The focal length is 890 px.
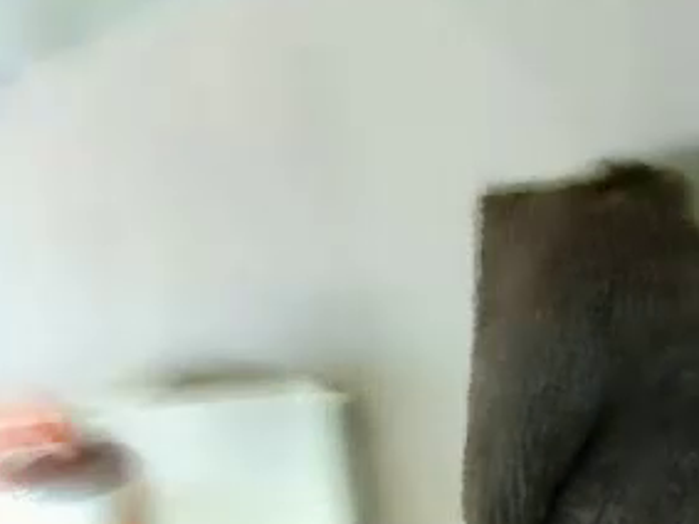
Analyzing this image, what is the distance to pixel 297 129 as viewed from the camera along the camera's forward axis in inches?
13.14

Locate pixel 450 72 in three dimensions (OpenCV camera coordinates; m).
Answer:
(0.030, -0.058, 0.273)

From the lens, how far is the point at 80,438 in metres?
0.233

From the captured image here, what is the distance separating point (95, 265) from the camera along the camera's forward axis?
487 millimetres

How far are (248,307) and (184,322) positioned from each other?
0.183ft

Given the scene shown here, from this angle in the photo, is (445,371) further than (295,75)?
No

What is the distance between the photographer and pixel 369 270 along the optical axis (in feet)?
1.026

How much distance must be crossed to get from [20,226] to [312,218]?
32.0 centimetres

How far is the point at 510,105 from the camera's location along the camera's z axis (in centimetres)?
25.7

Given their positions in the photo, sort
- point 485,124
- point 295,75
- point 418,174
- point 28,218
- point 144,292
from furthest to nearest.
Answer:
point 28,218 > point 144,292 > point 295,75 > point 418,174 > point 485,124

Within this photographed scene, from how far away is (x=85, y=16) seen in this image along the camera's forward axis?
7.403 ft

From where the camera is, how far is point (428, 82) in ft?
0.921

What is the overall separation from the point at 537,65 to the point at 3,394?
542 mm

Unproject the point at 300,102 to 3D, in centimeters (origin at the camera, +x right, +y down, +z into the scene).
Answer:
(-1.9, -5.9, 33.2)

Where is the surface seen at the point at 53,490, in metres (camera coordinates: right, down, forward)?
(-0.076, 0.055, 0.215)

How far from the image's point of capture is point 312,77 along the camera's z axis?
1.061 ft

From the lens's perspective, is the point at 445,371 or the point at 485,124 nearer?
the point at 485,124

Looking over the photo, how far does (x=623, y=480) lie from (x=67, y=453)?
15.5cm

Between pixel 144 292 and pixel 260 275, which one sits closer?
pixel 260 275

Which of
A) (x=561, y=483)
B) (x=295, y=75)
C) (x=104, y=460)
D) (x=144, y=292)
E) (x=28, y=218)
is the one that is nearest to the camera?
(x=561, y=483)

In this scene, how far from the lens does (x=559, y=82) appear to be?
243 millimetres

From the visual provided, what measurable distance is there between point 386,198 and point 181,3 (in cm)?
15.6

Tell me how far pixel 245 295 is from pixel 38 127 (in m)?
0.239
